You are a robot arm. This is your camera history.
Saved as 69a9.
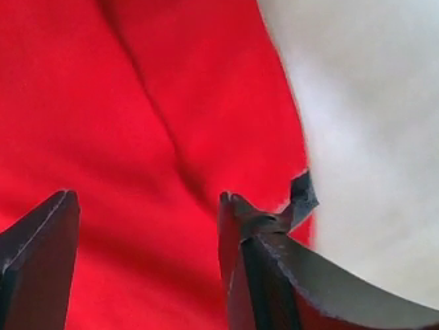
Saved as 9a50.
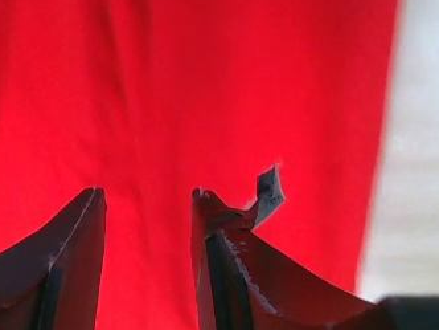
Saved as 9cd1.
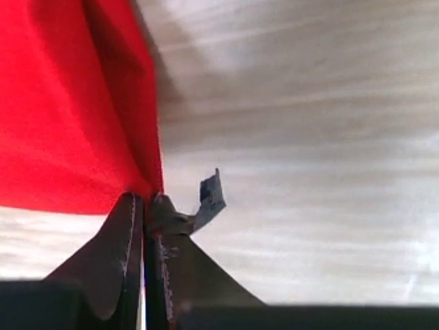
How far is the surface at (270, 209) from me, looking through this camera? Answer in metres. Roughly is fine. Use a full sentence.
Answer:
The distance between the lens and the surface at (270, 209) is 0.17 meters.
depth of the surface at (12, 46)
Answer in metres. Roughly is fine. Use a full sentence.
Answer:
The surface at (12, 46) lies at roughly 0.15 meters from the camera.
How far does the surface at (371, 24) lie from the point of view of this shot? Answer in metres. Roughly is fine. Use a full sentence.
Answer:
The surface at (371, 24) has a depth from the camera of 0.12 meters.
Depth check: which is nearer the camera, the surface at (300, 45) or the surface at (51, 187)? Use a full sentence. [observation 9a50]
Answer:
Checking the surface at (300, 45) against the surface at (51, 187), the one with less depth is the surface at (300, 45).
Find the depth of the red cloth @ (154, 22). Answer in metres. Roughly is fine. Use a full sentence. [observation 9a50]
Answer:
From the lens, the red cloth @ (154, 22) is about 0.22 meters away.
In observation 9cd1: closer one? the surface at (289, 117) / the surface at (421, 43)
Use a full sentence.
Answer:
Looking at the surface at (289, 117) and the surface at (421, 43), the camera sits closer to the surface at (421, 43).
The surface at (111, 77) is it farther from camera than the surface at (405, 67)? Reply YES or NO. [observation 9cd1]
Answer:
YES
